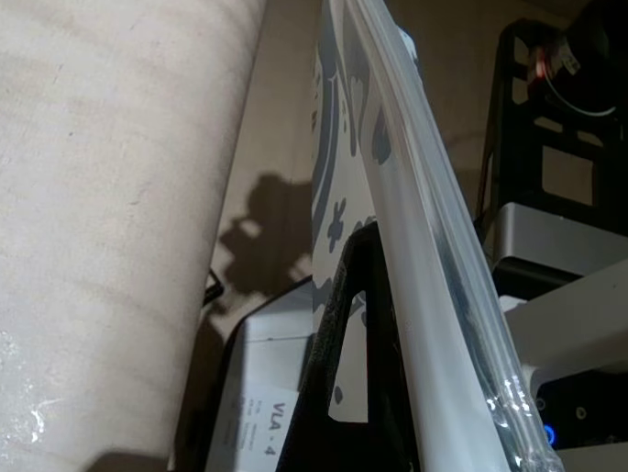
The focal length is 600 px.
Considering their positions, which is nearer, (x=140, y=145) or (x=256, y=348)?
(x=140, y=145)

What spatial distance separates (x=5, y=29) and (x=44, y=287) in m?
0.100

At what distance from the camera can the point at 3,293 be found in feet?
0.623

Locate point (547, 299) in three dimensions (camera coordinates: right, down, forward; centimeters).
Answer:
(16.2, 4.4, 40.2)

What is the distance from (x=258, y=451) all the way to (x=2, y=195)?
56.3 centimetres

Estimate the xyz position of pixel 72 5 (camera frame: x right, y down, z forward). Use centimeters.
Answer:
(-9.3, -8.9, 23.6)

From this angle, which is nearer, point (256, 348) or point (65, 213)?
point (65, 213)

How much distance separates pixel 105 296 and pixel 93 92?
7.8 cm

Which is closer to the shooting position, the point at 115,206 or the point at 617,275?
the point at 115,206

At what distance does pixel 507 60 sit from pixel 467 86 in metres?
0.823

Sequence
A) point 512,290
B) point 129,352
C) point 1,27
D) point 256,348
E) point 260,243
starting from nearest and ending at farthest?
point 129,352
point 1,27
point 512,290
point 256,348
point 260,243

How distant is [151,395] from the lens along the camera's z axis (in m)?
0.200

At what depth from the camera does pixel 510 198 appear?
51.7cm

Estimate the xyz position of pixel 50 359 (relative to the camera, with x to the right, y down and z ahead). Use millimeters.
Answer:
(-82, 39, 187)

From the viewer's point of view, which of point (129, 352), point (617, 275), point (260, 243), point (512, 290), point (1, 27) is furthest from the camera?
point (260, 243)

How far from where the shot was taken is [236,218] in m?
1.080

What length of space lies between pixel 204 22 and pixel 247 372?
540mm

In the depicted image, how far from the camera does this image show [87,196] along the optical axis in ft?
0.690

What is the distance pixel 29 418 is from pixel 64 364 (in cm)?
1.8

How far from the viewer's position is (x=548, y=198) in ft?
1.724

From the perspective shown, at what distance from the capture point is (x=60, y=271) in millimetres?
198

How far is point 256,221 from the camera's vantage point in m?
1.087

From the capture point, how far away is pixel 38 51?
8.84 inches
